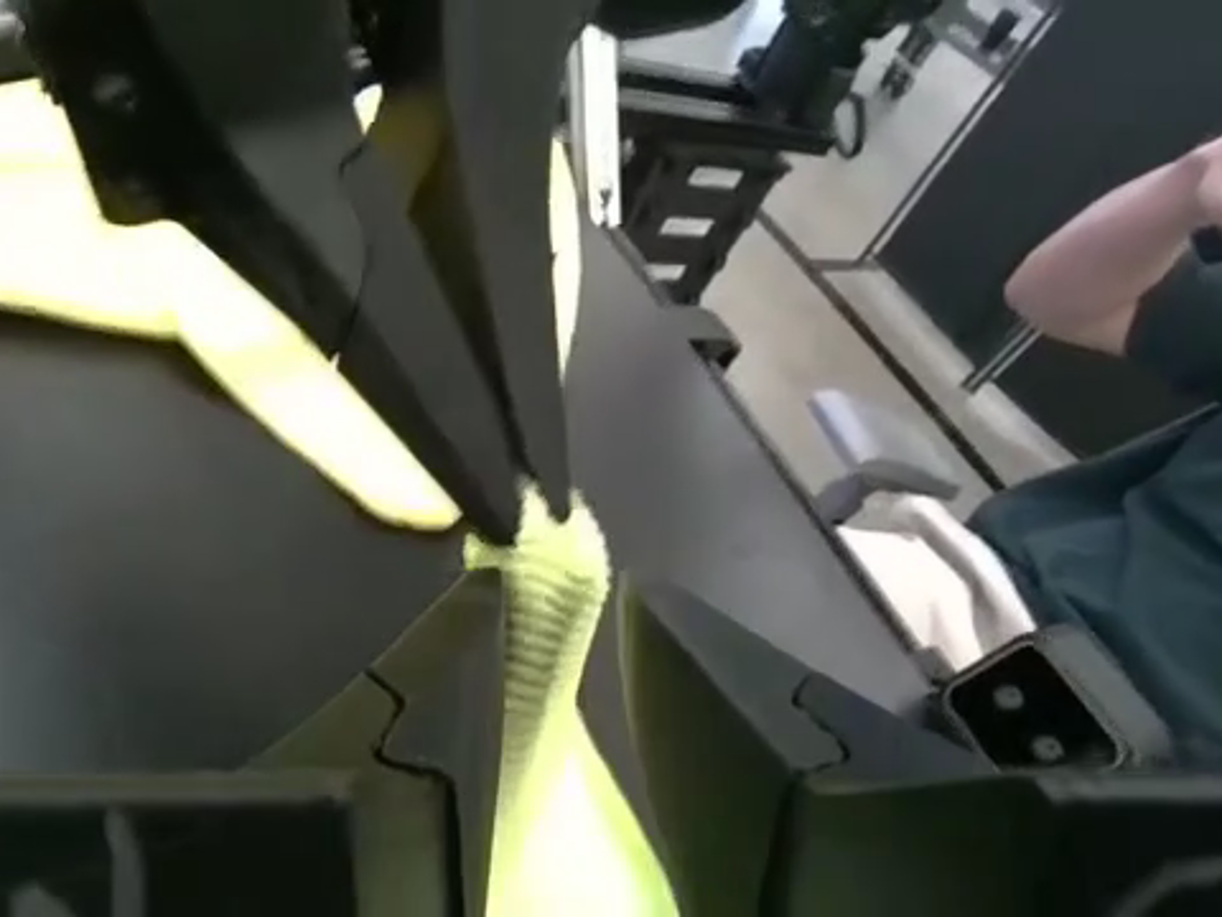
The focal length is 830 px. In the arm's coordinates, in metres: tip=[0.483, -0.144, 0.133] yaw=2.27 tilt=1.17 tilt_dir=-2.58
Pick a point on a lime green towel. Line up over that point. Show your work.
Lime green towel: pixel (538, 599)
Spot straight below the gripper: (543, 647)
Gap right in the image ≈ -0.001 m
Gap up in the image ≈ 0.006 m
Image right, in the arm's axes = (cos(yaw), sin(yaw)) = (cos(2.27), sin(2.27)) = (-0.644, 0.765)
Image up, in the arm's axes = (-sin(yaw), cos(yaw)) = (-0.765, -0.644)
Move = gap right × image right + gap up × image up = -0.001 × (-0.644, 0.765) + 0.006 × (-0.765, -0.644) = (-0.004, -0.005) m
Target = tip + move = (0.483, -0.144) + (-0.004, -0.005) = (0.479, -0.149) m
Length of the move = √((-0.004)² + (-0.005)²) = 0.006 m
Lined up before the move (within 0.02 m)? 0.006 < 0.02, so yes
